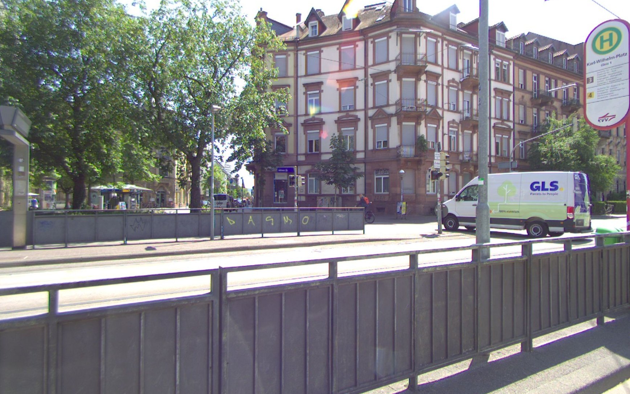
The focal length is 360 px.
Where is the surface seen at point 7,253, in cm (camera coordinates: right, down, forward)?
(-685, 122, 780)

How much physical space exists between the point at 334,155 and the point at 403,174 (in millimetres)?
6688

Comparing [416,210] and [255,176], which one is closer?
[416,210]

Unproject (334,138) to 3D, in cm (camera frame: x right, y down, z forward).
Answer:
(178, -514, 3297)

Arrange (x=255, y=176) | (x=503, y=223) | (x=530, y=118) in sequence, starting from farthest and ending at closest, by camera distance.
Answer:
(x=530, y=118) > (x=255, y=176) > (x=503, y=223)

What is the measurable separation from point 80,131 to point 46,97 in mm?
1983

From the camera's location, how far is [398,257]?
8.79 meters

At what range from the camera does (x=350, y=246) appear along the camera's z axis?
10.8m

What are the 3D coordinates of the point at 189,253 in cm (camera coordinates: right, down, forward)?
(-321, 138, 909)

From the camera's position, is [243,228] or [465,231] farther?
[465,231]

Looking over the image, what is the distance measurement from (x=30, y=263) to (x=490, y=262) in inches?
400

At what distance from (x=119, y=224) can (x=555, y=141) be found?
36330mm

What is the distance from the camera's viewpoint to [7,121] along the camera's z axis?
25.0ft

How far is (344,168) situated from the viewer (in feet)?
92.8

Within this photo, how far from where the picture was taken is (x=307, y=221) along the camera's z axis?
13.4 meters

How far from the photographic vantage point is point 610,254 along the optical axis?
4.32 meters

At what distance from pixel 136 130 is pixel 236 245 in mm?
10940

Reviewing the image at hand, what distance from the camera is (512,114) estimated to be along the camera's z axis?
3794cm

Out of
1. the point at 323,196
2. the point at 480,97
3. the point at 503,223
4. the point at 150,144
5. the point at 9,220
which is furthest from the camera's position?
the point at 323,196

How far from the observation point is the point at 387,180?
1207 inches

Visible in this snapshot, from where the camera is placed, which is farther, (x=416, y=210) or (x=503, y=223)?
(x=416, y=210)

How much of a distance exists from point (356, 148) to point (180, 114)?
55.9ft

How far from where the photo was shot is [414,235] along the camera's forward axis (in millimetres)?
13559
